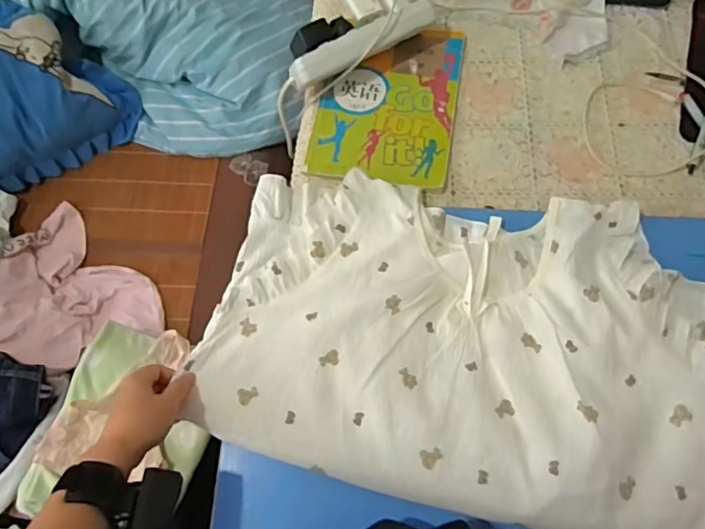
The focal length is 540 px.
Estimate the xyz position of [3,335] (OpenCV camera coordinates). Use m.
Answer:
(-0.589, 0.119, 0.911)

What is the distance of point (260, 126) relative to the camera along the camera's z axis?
1.083 m

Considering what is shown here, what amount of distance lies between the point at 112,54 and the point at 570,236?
94.5 cm

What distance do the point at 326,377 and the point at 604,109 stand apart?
0.525m

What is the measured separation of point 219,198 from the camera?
3.528ft

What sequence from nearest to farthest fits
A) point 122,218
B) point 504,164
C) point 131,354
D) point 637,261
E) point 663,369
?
point 663,369 → point 637,261 → point 504,164 → point 131,354 → point 122,218

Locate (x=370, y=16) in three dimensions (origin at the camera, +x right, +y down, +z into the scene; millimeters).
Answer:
(24, -334, 724)

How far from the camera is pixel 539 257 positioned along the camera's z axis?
618 millimetres

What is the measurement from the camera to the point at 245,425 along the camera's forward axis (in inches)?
21.87

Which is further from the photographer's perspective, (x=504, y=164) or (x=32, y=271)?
(x=32, y=271)

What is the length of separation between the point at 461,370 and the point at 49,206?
3.014 feet

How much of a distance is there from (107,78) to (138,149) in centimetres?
14.7

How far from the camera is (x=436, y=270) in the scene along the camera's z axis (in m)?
0.612

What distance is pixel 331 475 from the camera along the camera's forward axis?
54.1 centimetres

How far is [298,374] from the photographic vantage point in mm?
570

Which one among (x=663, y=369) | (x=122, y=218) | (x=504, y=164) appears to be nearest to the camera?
(x=663, y=369)

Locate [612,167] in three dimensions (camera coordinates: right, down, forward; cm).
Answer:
(34.1, -12.7, 70.1)

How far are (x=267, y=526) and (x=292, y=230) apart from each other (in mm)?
322

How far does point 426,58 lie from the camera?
76.0cm

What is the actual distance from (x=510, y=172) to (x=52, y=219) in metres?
0.874

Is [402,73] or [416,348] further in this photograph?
[402,73]

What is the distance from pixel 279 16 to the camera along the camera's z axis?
1088 mm
